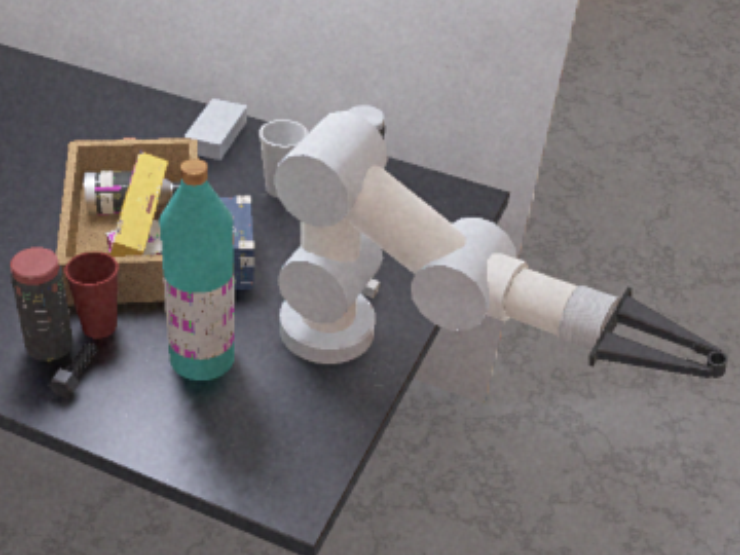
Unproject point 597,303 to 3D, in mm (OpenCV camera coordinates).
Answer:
(262, 30, 1222)

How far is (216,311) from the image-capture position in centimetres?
128.3

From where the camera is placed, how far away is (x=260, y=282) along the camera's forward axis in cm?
150.8

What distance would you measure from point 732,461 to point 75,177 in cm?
149.4

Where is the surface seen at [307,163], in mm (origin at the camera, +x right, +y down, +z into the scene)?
(-74, -133, 1205)

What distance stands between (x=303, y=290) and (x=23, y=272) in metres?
0.35

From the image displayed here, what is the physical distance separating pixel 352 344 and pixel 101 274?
0.35 metres

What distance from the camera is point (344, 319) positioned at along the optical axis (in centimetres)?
138.4

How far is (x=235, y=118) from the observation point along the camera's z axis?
177.3cm

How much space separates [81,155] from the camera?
1616mm

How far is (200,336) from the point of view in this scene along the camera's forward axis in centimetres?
129.9

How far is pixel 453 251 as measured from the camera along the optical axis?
4.189ft

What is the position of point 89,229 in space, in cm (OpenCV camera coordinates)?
(-43.1, -7.5, 156.5)

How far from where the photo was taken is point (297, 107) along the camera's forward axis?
201.5 centimetres

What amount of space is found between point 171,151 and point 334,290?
47.8 cm

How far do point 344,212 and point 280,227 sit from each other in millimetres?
401

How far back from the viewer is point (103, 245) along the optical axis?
5.048 ft
